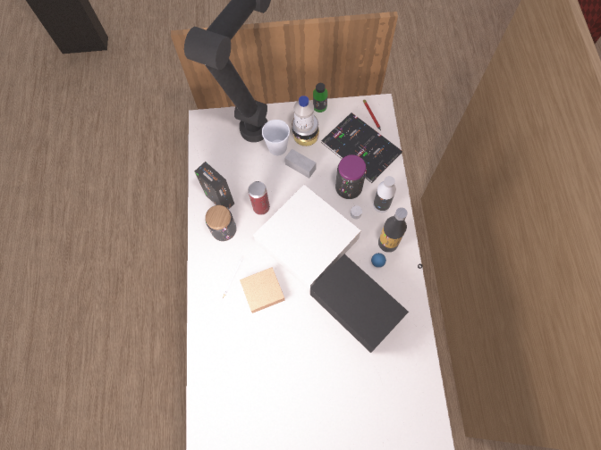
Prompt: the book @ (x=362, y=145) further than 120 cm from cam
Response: yes

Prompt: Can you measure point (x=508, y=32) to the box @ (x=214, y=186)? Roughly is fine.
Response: 96 cm

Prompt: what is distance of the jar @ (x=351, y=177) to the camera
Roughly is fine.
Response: 138 cm

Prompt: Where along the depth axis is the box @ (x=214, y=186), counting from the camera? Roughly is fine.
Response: 135 cm

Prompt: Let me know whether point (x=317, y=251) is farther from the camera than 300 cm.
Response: no

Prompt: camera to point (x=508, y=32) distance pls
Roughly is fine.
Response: 142 cm

